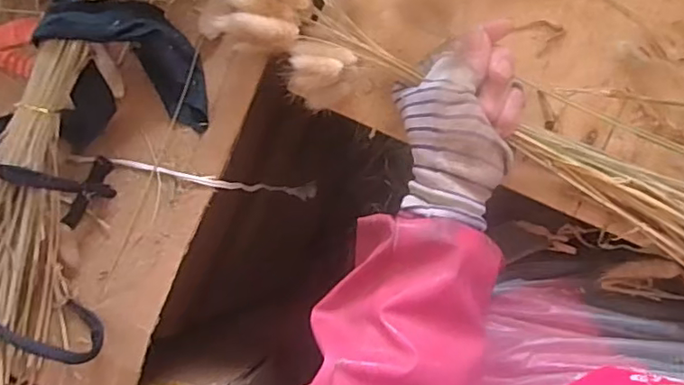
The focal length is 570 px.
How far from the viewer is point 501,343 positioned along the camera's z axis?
38.2cm

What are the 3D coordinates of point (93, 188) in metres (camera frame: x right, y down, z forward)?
(-0.164, -0.003, 0.404)

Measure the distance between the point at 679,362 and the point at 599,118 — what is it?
0.176m

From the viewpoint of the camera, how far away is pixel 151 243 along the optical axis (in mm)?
410

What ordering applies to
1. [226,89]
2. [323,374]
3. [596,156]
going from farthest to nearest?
[226,89]
[596,156]
[323,374]

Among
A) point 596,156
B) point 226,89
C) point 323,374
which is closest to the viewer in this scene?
point 323,374

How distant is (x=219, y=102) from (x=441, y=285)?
200 mm

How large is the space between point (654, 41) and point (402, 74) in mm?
180

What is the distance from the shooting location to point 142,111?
0.418 m

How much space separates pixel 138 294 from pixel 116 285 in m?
0.016

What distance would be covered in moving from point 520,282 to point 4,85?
0.405 meters

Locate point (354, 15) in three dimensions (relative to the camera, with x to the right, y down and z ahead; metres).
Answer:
(0.009, -0.115, 0.366)

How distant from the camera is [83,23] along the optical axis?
0.351 m

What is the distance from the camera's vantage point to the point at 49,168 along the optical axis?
1.260ft

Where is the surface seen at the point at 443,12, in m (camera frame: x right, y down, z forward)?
(0.065, -0.115, 0.352)

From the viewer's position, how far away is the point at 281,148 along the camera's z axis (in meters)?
0.623

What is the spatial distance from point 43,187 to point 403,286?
23.2 cm

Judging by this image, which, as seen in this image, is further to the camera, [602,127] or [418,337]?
[602,127]

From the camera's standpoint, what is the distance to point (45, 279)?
408 mm

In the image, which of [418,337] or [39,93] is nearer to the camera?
[418,337]

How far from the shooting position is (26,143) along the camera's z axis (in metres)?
0.367

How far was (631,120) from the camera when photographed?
1.241 feet

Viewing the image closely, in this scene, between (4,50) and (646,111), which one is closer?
(646,111)
